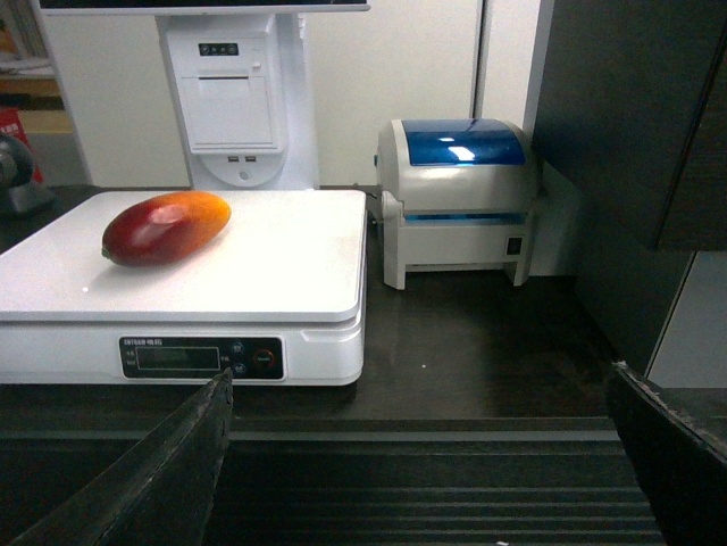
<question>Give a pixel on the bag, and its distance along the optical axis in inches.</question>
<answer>This photo doesn't show any bag.</answer>
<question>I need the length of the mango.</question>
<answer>4.5 in</answer>
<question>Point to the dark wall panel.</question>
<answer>(636, 171)</answer>
